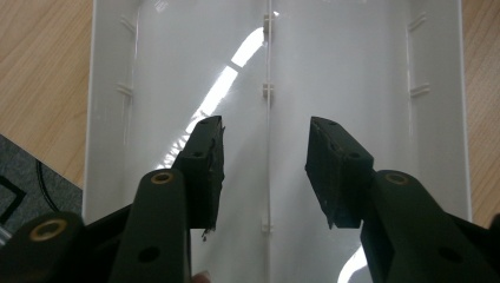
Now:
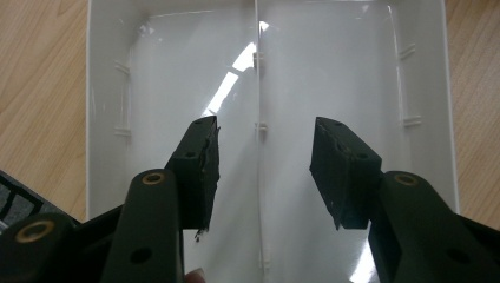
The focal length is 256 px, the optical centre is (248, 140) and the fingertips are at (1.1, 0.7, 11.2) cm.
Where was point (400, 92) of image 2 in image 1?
[408, 63]
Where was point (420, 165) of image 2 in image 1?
[427, 136]
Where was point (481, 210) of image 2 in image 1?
[484, 182]
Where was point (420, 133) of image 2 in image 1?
[428, 102]
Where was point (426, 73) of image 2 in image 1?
[436, 42]
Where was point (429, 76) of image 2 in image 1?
[440, 44]
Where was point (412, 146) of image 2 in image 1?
[419, 117]
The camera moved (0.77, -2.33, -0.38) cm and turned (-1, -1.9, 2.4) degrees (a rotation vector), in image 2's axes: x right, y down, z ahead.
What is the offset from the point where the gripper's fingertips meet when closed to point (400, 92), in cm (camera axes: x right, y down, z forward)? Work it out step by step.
In image 1: (408, 63)
Lens distortion: small
Corrected for the turn = (408, 63) rotated by (1, 1.9, -2.4) degrees = (417, 49)
Shift in y = 49 - 92 = -43 px
Pixels from centre = 49 - 140 = -91 px
Depth = (focal length * move down - pixels from centre * move ahead) / shift = (256 * (-2.33) - (-91) * (-0.38)) / (-43) = (-596.48 - 34.58) / (-43) = -631.06 / (-43) = 14.7 cm
Right of the camera = (x - centre x) * depth / focal length = (400 - 248) * 14.7 / 256 = 8.7 cm
Down from the camera = (y - centre y) * depth / focal length = (92 - 140) * 14.7 / 256 = -2.8 cm
From the fingertips = (right, down, depth) - fingertips = (8.7, -2.8, 14.7) - (1.1, 0.7, 11.2) = (7.6, -3.5, 3.5) cm
Is that point where the fingertips would close? no
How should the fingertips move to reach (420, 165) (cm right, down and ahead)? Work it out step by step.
In image 1: (427, 136)
Lens distortion: small
Corrected for the turn = (427, 136) rotated by (1, 1.9, -2.4) degrees = (440, 124)
Shift in y = 124 - 165 = -41 px
Pixels from centre = 124 - 140 = -16 px
Depth = (focal length * move down - pixels from centre * move ahead) / shift = (256 * (-2.33) - (-16) * (-0.38)) / (-41) = (-596.48 - 6.08) / (-41) = -602.56 / (-41) = 14.7 cm
Right of the camera = (x - centre x) * depth / focal length = (420 - 248) * 14.7 / 256 = 9.9 cm
Down from the camera = (y - centre y) * depth / focal length = (165 - 140) * 14.7 / 256 = 1.4 cm
From the fingertips = (right, down, depth) - fingertips = (9.9, 1.4, 14.7) - (1.1, 0.7, 11.2) = (8.8, 0.7, 3.5) cm
Is that point where the fingertips would close? no
